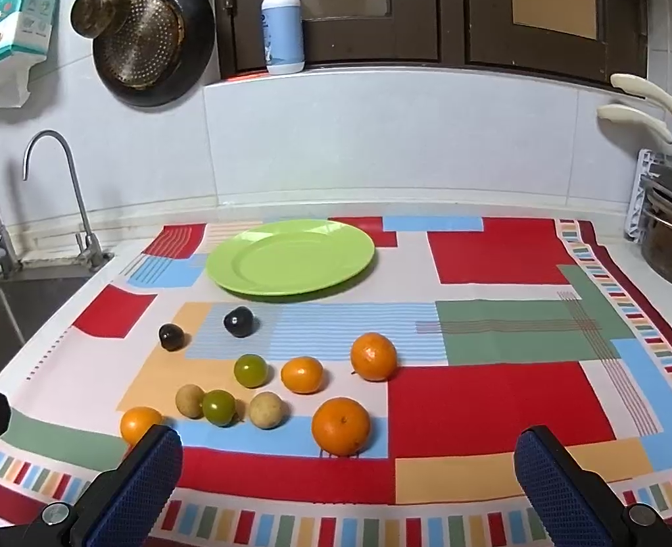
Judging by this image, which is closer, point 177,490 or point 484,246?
point 177,490

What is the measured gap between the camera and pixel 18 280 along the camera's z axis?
2.064 ft

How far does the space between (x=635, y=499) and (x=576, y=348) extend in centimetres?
17.6

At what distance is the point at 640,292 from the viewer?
1.407 ft

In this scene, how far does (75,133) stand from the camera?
607 mm

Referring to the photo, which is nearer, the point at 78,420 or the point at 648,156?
the point at 78,420

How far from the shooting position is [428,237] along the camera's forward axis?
0.59m

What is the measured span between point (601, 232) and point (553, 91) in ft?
0.82

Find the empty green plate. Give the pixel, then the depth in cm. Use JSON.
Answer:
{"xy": [290, 257], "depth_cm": 54.4}

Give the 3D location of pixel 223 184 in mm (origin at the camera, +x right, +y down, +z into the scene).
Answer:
(-186, -148, 642)

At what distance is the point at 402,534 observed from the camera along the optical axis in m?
0.21

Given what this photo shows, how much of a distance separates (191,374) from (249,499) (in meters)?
0.15

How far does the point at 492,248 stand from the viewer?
1.788 ft

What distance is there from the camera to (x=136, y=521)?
0.234ft

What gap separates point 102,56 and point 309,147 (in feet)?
1.25

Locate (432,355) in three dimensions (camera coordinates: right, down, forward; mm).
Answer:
(88, 75, 358)

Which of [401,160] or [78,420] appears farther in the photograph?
[401,160]

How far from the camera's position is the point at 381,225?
60.9 centimetres
